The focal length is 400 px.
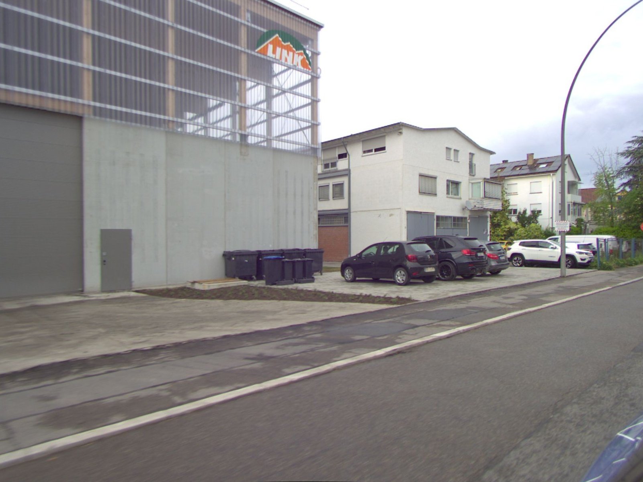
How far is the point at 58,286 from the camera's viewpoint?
1335 cm

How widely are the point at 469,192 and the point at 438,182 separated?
16.9 feet

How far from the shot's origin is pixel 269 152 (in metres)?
18.9

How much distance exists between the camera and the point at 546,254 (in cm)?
2279

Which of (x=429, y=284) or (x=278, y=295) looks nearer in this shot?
(x=278, y=295)

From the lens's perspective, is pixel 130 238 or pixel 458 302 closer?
pixel 458 302

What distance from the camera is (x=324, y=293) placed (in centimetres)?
1129

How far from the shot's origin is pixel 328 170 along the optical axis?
33751 millimetres

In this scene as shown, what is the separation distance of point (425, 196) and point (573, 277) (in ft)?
50.9

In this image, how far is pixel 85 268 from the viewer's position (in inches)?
536

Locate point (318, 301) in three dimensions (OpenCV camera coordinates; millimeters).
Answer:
(-83, 1485, 10279)

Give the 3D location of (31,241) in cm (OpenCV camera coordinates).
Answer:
(-954, 1, 1282)

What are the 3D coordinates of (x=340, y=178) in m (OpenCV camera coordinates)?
(1.59, -4.99, 33.06)

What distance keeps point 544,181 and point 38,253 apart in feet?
181

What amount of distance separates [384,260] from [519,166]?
50236 mm

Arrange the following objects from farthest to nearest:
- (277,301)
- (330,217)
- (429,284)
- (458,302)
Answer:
1. (330,217)
2. (429,284)
3. (277,301)
4. (458,302)

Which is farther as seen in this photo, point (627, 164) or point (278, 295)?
point (627, 164)

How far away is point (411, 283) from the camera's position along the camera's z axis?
13760 mm

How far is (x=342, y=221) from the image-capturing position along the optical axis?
33153mm

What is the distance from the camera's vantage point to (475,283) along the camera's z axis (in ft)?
44.3

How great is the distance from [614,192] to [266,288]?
52171 millimetres

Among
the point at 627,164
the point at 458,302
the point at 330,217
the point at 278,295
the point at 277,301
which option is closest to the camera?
the point at 458,302

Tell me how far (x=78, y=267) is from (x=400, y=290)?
1103cm
